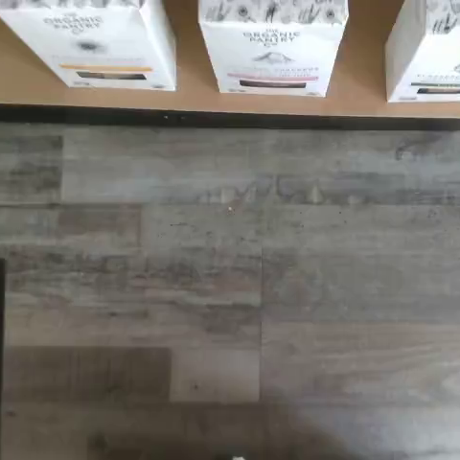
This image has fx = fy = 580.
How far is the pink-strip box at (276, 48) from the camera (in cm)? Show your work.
Real span ≈ 11.9 cm
Endpoints: (206, 48), (337, 48)
Span in the image = 337 − 206 = 131 px
Distance from the camera = focal length × real span ÷ span in the image = 580 × 11.9 ÷ 131 = 52.7 cm
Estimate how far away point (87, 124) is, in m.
0.71
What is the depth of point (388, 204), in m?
0.71
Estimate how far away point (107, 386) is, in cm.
68.7
